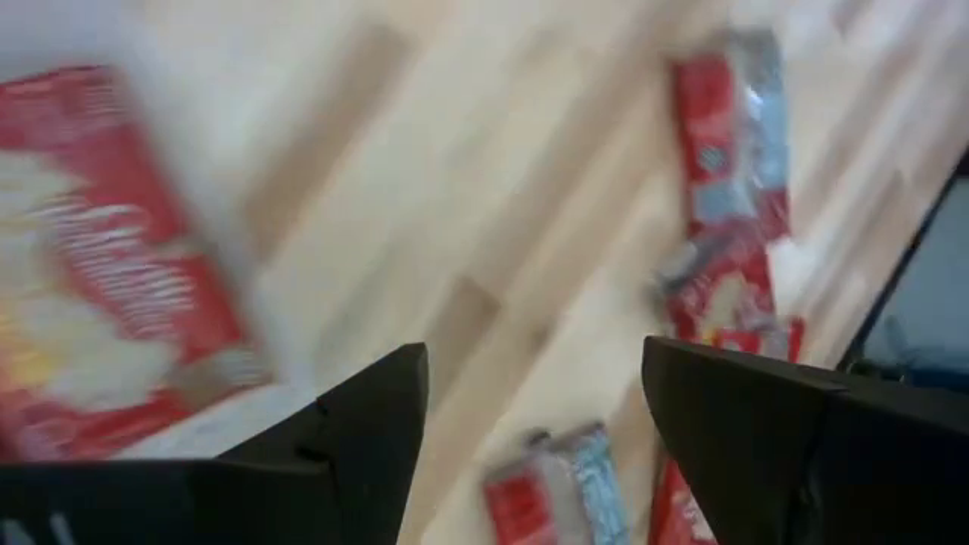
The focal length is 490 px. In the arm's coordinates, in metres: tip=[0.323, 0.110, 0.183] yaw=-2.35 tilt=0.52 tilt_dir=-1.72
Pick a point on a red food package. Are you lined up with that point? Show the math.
Red food package: pixel (715, 292)
Where the gripper would land: (363, 293)
Error right in the image ≈ 0.279 m
Error up in the image ≈ -0.008 m
Image right, in the arm's axes = (cos(yaw), sin(yaw)) = (cos(-2.35), sin(-2.35)) = (-0.703, -0.711)
Image up, in the arm's axes = (-sin(yaw), cos(yaw)) = (0.711, -0.703)
Move = error right * image right + error up * image up = 0.279 * (-0.703, -0.711) + (-0.008) * (0.711, -0.703) = (-0.202, -0.193) m
Goal = tip + move = (0.323, 0.110) + (-0.202, -0.193) = (0.121, -0.083) m
Distance to move = sqrt((-0.202)^2 + (-0.193)^2) = 0.279 m
Lined up (within 0.02 m)? 0.279 >= 0.02, so no
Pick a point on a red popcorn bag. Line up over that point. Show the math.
Red popcorn bag: pixel (729, 84)
Where the gripper would land: (363, 293)
Error right in the image ≈ 0.279 m
Error up in the image ≈ 0.157 m
Image right, in the arm's axes = (cos(yaw), sin(yaw)) = (cos(-2.35), sin(-2.35)) = (-0.703, -0.711)
Image up, in the arm's axes = (-sin(yaw), cos(yaw)) = (0.711, -0.703)
Move = error right * image right + error up * image up = 0.279 * (-0.703, -0.711) + 0.157 * (0.711, -0.703) = (-0.085, -0.309) m
Goal = tip + move = (0.323, 0.110) + (-0.085, -0.309) = (0.238, -0.199) m
Distance to move = sqrt((-0.085)^2 + (-0.309)^2) = 0.320 m
Lined up to begin with (within 0.02 m)? 0.320 >= 0.02, so no
